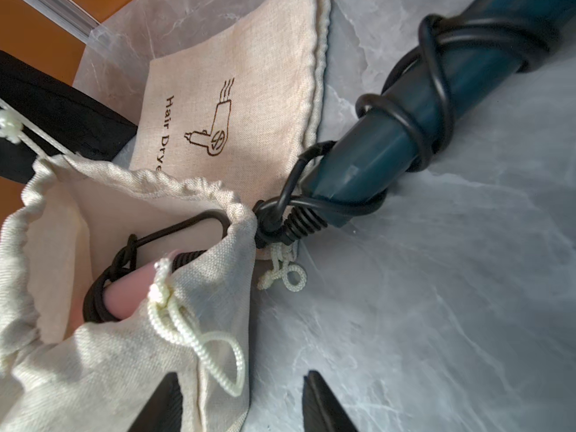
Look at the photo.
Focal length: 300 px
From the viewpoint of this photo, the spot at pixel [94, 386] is 11.1 centimetres away.
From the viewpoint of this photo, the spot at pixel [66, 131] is 31.0 centimetres away.
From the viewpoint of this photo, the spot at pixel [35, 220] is 13.0 centimetres away.
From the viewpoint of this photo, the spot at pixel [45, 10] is 54.2 centimetres away.
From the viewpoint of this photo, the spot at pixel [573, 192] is 14.2 centimetres away.
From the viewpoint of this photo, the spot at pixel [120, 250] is 18.9 centimetres away.
